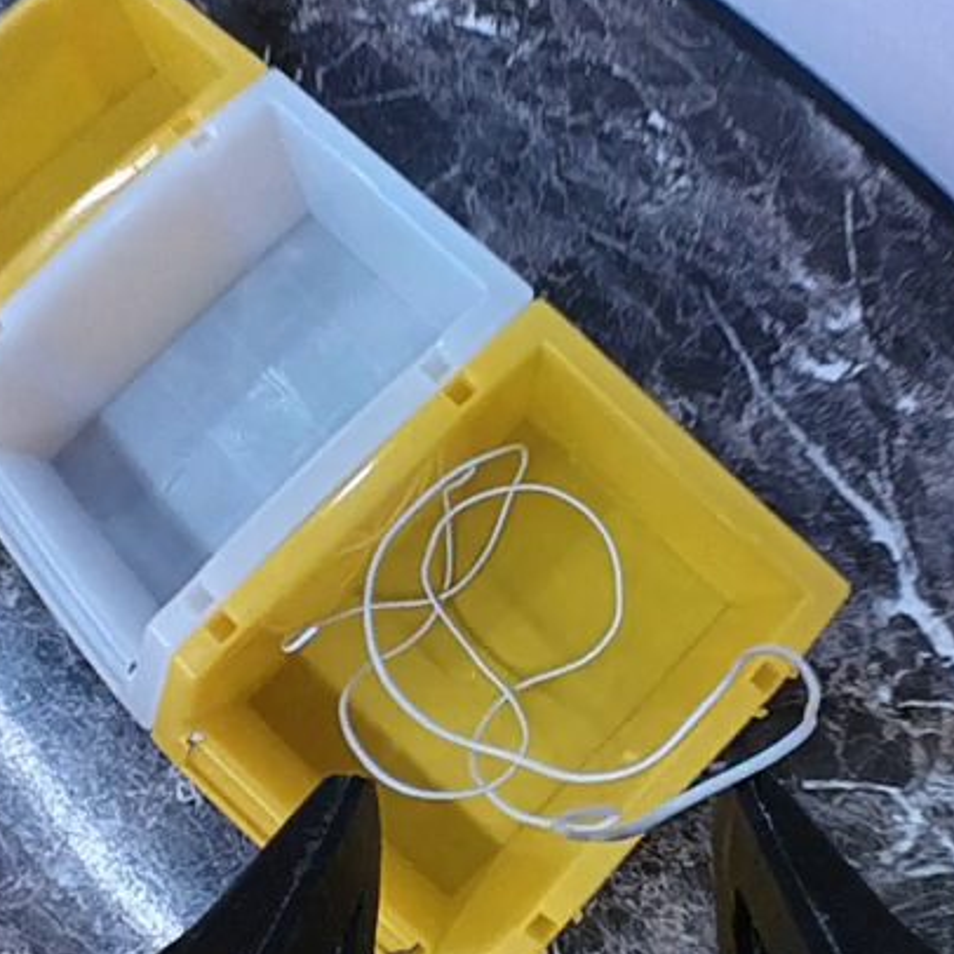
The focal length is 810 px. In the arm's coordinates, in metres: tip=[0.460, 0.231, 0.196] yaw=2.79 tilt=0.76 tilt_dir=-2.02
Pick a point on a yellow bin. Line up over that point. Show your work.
Yellow bin: pixel (104, 66)
Where the gripper would land: (501, 713)
Error right in the picture ≈ -0.182 m
Error up in the picture ≈ 0.254 m
Picture right, in the arm's axes = (cos(yaw), sin(yaw)) = (cos(2.79), sin(2.79)) = (-0.939, 0.344)
Picture up, in the arm's axes = (-sin(yaw), cos(yaw)) = (-0.344, -0.939)
Move = error right * picture right + error up * picture up = -0.182 * (-0.939, 0.344) + 0.254 * (-0.344, -0.939) = (0.084, -0.301) m
Target = tip + move = (0.460, 0.231) + (0.084, -0.301) = (0.544, -0.070) m
Length of the move = sqrt(0.084^2 + (-0.301)^2) = 0.313 m
Lined up already (within 0.02 m)? 0.313 >= 0.02, so no
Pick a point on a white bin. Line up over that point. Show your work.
White bin: pixel (261, 308)
Where the gripper would land: (501, 713)
Error right in the picture ≈ -0.094 m
Error up in the picture ≈ 0.147 m
Picture right, in the arm's axes = (cos(yaw), sin(yaw)) = (cos(2.79), sin(2.79)) = (-0.939, 0.344)
Picture up, in the arm's axes = (-sin(yaw), cos(yaw)) = (-0.344, -0.939)
Move = error right * picture right + error up * picture up = -0.094 * (-0.939, 0.344) + 0.147 * (-0.344, -0.939) = (0.038, -0.170) m
Target = tip + move = (0.460, 0.231) + (0.038, -0.170) = (0.498, 0.061) m
Length of the move = sqrt(0.038^2 + (-0.170)^2) = 0.174 m
Lined up already (within 0.02 m)? 0.174 >= 0.02, so no
